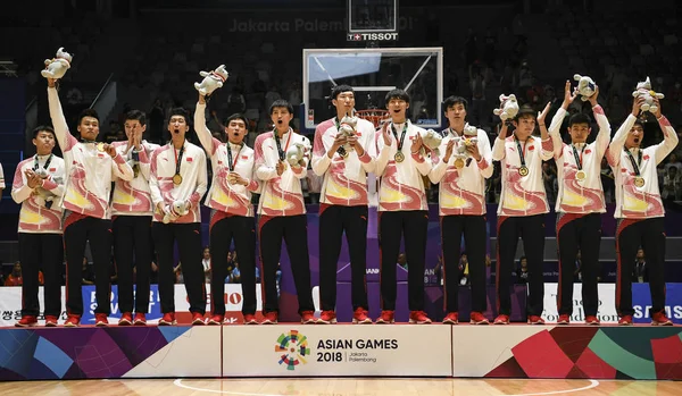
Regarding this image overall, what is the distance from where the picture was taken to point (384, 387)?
6625mm

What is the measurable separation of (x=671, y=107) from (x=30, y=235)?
41.2 feet

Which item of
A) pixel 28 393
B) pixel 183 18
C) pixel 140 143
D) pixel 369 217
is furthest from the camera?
pixel 183 18

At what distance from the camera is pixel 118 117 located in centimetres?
1588

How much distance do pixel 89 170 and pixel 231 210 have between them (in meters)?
1.30

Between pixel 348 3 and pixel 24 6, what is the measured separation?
11.9 meters

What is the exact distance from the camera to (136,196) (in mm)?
7375

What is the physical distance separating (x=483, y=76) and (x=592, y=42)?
3035 mm

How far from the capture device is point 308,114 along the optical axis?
9086mm

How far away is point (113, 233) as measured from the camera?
744 centimetres

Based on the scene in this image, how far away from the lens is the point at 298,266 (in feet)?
23.9

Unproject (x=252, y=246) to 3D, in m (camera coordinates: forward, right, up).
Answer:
(7.36, -0.78, -0.43)

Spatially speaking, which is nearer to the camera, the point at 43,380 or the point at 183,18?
the point at 43,380

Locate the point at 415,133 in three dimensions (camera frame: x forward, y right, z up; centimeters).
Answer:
(731, 66, 57)

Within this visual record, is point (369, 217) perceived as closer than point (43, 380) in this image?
No

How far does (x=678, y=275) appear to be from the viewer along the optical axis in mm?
12930

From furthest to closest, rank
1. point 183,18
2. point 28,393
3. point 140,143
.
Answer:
point 183,18
point 140,143
point 28,393

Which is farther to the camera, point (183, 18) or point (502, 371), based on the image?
point (183, 18)

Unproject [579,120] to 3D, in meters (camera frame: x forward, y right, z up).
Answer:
(7.58, 2.18, 0.71)

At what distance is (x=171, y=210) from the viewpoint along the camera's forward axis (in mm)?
7133

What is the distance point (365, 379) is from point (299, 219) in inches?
59.0

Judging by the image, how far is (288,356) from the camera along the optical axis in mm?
7160

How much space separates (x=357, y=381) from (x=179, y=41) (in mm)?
13412
